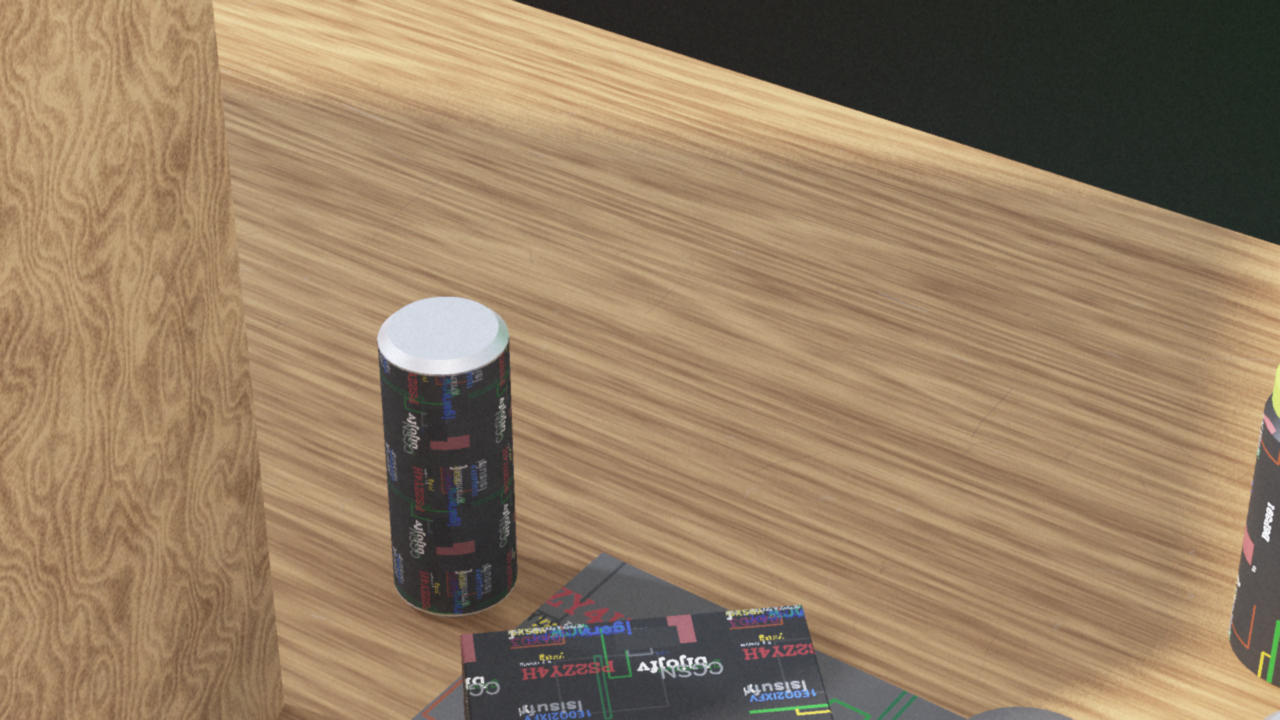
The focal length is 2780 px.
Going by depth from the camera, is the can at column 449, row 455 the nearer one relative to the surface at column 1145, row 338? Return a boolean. True
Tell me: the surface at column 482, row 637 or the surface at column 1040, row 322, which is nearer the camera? The surface at column 482, row 637
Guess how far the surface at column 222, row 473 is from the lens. 102.3 cm
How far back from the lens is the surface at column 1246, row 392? 131.3 cm
